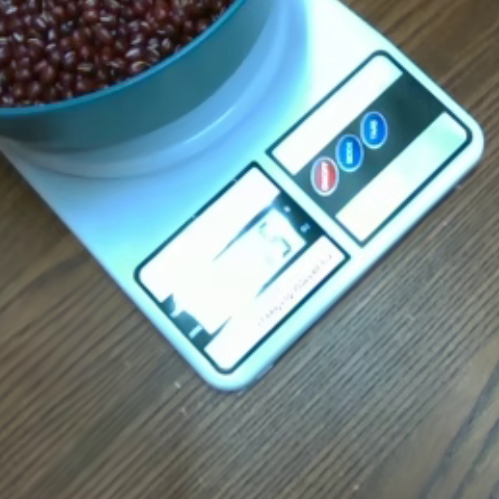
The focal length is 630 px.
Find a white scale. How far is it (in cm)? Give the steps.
Pixel: (237, 214)
Endpoints: (110, 273), (377, 31)
Apparent size = sqrt((377 - 110)^2 + (273 - 31)^2) = 360 px
Actual size ≈ 15.1 cm
Distance from the camera = focal length * actual size / apparent size = 630 * 15.1 / 360 = 26.4 cm
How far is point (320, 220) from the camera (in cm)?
25.1
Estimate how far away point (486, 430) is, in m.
0.24
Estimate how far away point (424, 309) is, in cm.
25.4
